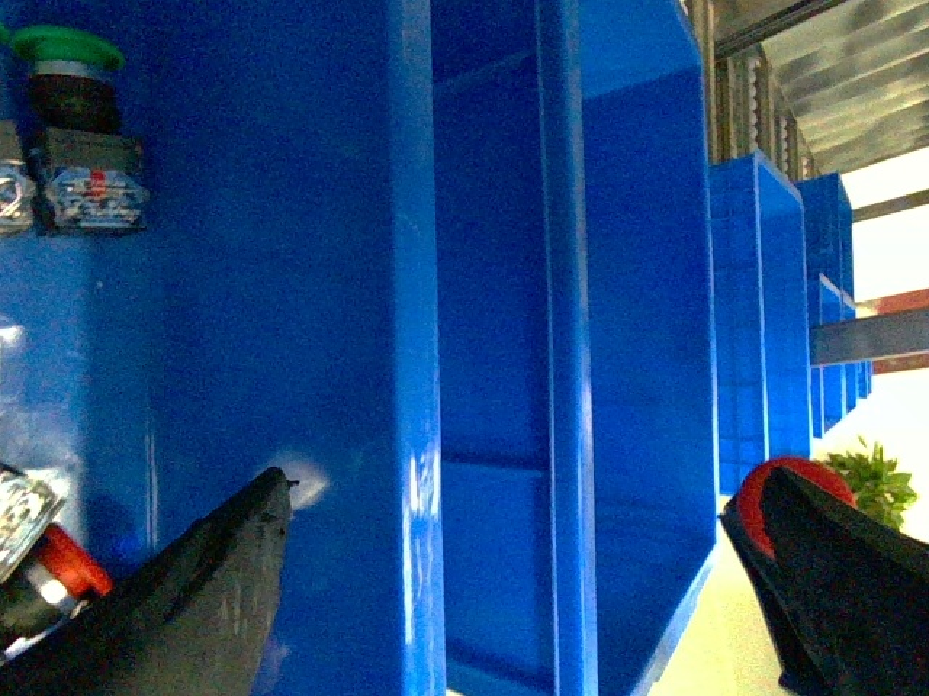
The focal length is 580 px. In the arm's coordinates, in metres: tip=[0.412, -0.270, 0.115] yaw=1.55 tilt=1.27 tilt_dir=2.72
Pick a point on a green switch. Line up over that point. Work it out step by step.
Green switch: pixel (66, 50)
Going straight down, the gripper lands at: (33, 590)
Gap right in the picture ~ -0.077 m (as if seen from straight overhead; perspective puts the point's pixel right of the landing spot)
Gap up in the picture ~ 0.172 m
Picture right, in the arm's axes = (cos(yaw), sin(yaw)) = (cos(1.55), sin(1.55)) = (0.021, 1.000)
Picture up, in the arm's axes = (-sin(yaw), cos(yaw)) = (-1.000, 0.021)
Move = gap right * picture right + gap up * picture up = -0.077 * (0.021, 1.000) + 0.172 * (-1.000, 0.021) = (-0.174, -0.073) m
Goal = tip + move = (0.412, -0.270) + (-0.174, -0.073) = (0.238, -0.343) m
Distance to move = sqrt((-0.174)**2 + (-0.073)**2) = 0.189 m
Lined up to begin with (within 0.02 m)? 0.189 >= 0.02, so no
